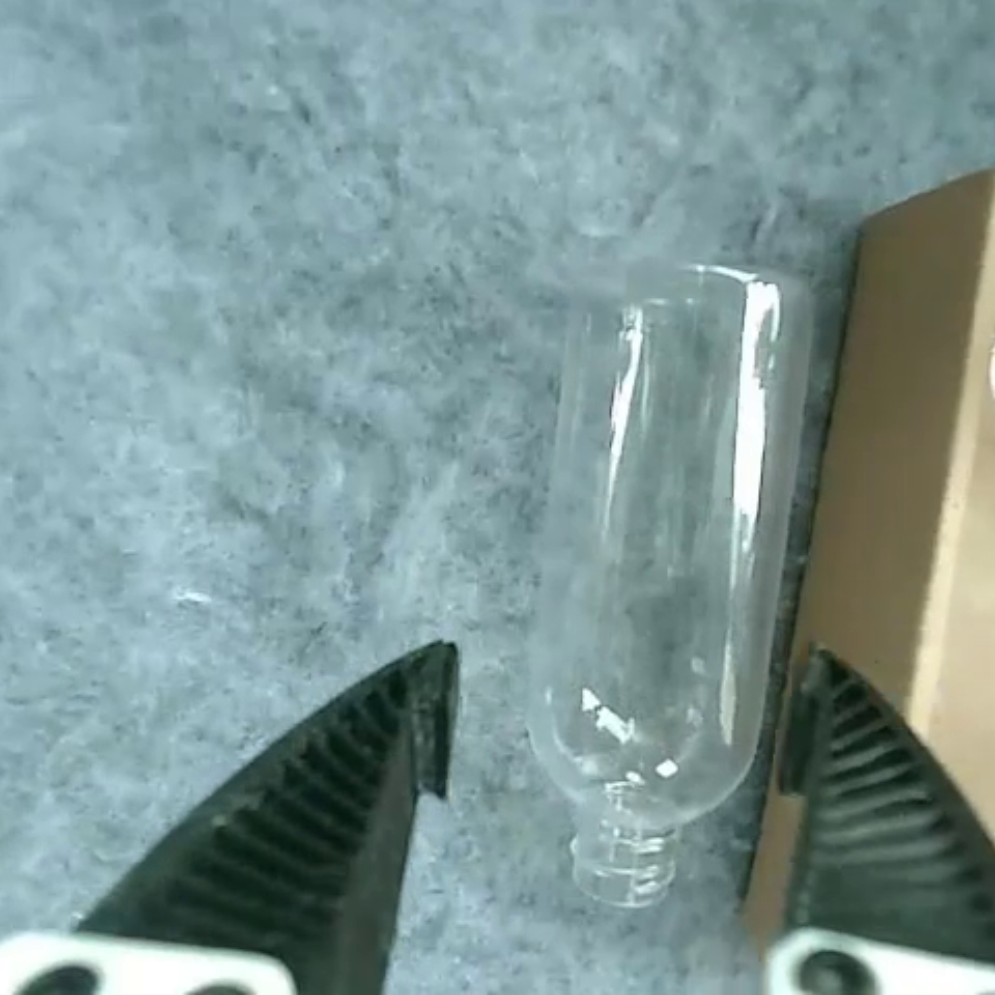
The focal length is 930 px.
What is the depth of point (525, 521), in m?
0.180
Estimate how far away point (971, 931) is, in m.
0.081
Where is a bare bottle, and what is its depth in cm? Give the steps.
Position in the image: (666, 539)
Endpoints: (617, 904), (701, 265)
Size in pixels = √((701 - 617)² + (904 - 265)²) = 644 px
Actual size ≈ 13.0 cm
Distance from the camera = focal length · actual size / size in pixels = 930 · 13.0 / 644 = 18.8 cm
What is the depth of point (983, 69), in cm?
20.0
